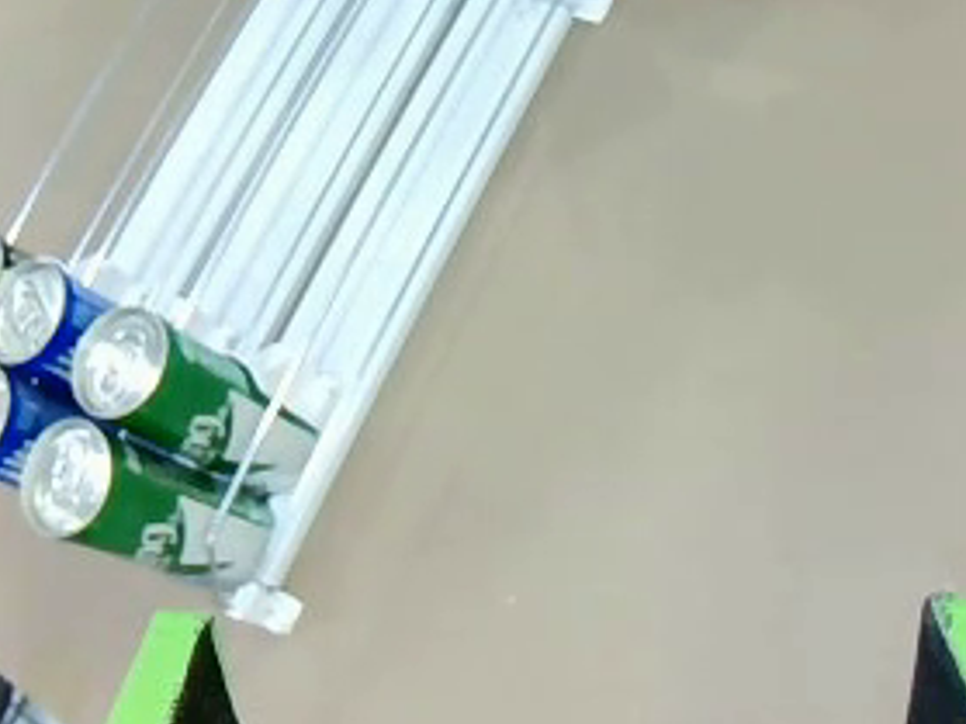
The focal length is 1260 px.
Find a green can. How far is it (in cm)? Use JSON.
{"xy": [150, 379], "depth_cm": 50.5}
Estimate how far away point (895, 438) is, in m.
0.54
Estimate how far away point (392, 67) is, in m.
0.71
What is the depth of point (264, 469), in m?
0.60
